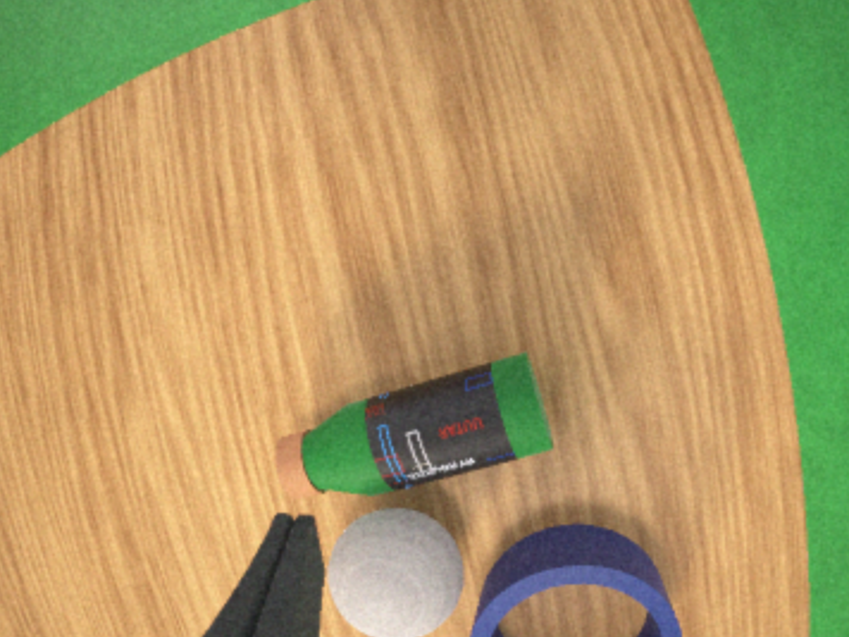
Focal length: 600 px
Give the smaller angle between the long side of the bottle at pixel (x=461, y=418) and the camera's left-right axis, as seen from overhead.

17°

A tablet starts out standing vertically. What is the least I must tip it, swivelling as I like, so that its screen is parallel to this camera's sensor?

79°

